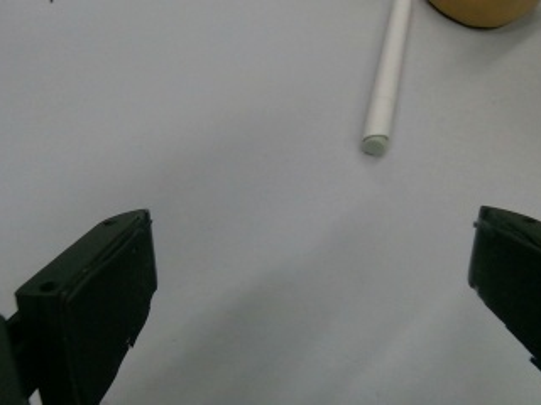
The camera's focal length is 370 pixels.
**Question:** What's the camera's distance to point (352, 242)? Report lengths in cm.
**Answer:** 15.2 centimetres

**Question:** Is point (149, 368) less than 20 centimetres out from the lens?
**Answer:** yes

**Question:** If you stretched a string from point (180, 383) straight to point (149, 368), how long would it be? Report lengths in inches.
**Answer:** 0.5 inches

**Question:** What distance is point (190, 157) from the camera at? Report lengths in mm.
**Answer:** 175 millimetres

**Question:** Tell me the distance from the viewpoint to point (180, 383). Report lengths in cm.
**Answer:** 12.3 centimetres

